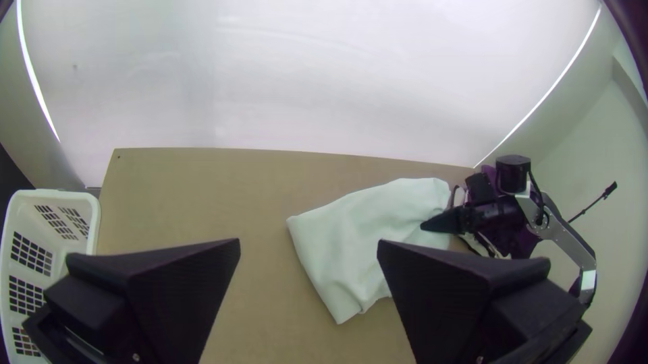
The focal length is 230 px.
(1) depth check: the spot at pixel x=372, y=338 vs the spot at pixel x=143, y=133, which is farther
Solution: the spot at pixel x=143, y=133
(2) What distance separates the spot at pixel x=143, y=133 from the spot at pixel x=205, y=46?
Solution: 33.7 cm
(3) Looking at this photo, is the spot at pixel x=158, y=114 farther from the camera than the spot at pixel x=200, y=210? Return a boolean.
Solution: true
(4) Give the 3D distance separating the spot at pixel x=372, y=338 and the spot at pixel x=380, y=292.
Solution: 10.1 cm
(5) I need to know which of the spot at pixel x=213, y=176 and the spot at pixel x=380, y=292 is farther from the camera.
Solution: the spot at pixel x=213, y=176
